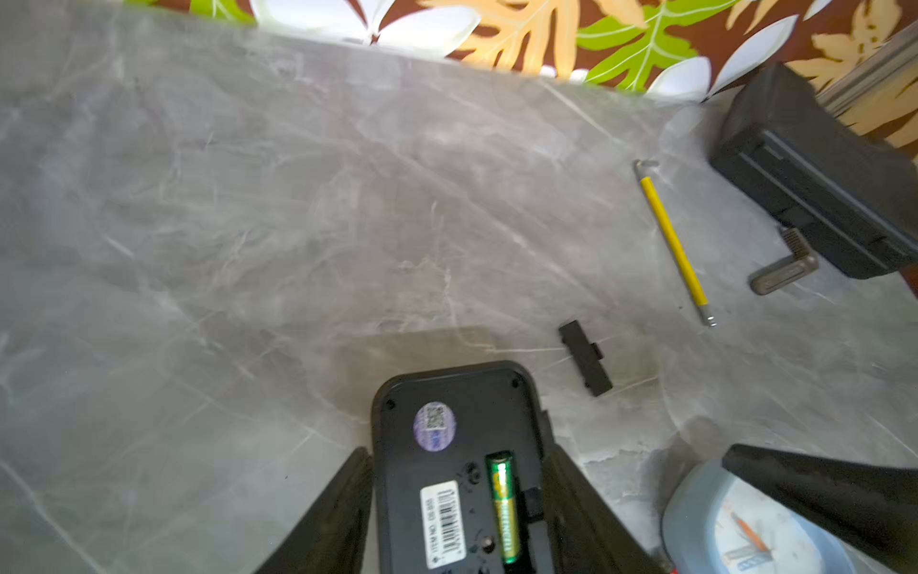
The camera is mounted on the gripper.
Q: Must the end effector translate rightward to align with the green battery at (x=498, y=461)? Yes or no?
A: Yes
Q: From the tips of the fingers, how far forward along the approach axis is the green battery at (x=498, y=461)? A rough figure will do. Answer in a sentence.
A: Looking down the gripper's axis, the fingertips are behind the green battery at (x=498, y=461) by 5 cm.
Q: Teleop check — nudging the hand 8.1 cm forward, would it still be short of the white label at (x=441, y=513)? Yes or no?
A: No
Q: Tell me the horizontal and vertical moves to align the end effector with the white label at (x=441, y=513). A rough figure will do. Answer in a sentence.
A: Relative to where the gripper currently aims, the white label at (x=441, y=513) lies 1 cm left and 8 cm down.
